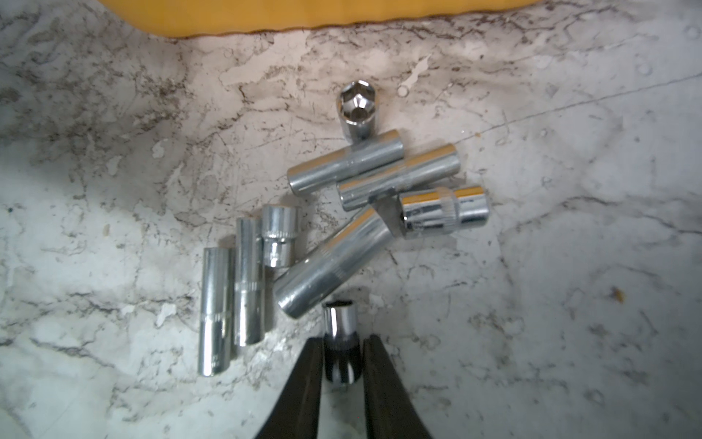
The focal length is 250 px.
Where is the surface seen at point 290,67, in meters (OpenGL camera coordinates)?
(-0.024, 0.064, -0.116)

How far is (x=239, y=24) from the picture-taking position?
0.108 metres

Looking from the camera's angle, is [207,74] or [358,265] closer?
[358,265]

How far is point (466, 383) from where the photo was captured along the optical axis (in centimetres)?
9.4

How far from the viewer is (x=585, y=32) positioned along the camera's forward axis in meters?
0.101

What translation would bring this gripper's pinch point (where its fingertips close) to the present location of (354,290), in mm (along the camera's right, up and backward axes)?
(4, 21, -7)

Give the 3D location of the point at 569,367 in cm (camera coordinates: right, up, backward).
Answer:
(8.4, -5.3, -9.1)

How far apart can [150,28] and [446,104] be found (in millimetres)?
136

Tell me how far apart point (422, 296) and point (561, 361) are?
5.4 cm

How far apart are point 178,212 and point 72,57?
4.17 inches

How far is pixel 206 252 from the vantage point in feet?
0.334

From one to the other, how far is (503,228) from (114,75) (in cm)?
20.1

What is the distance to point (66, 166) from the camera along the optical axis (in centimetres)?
12.6

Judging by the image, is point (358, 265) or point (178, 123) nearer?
point (358, 265)

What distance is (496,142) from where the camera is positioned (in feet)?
0.334

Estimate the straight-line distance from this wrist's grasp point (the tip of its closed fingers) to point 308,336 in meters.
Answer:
0.017

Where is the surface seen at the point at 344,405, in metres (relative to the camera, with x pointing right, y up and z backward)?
(0.001, -0.071, -0.098)

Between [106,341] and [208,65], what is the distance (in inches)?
5.15

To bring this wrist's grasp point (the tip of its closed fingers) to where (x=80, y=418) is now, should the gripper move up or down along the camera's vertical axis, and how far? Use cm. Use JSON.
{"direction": "down", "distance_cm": 3.6}

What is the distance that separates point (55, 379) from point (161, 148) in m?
0.112

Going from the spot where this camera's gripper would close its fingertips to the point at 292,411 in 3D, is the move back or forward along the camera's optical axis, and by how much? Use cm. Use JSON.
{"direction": "back", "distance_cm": 3.3}

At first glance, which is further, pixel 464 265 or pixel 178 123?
pixel 178 123

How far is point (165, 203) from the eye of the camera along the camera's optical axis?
11.7 centimetres

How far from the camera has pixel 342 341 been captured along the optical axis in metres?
0.091

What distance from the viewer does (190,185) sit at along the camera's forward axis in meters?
0.117
